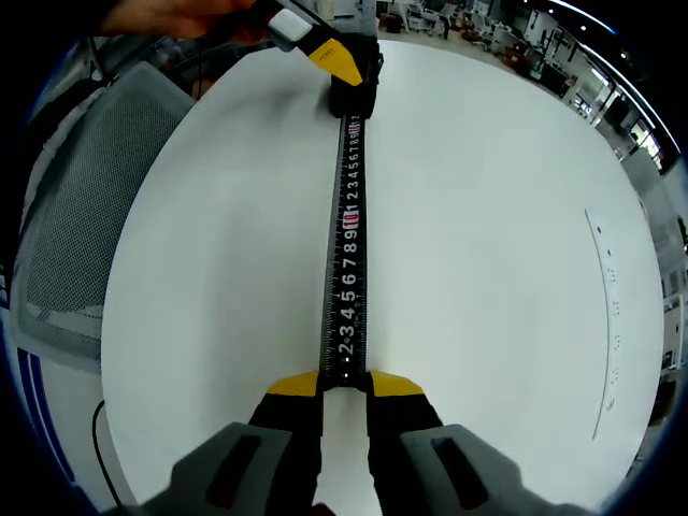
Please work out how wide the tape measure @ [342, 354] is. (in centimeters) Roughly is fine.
2 cm
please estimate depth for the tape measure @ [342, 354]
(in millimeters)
115 mm
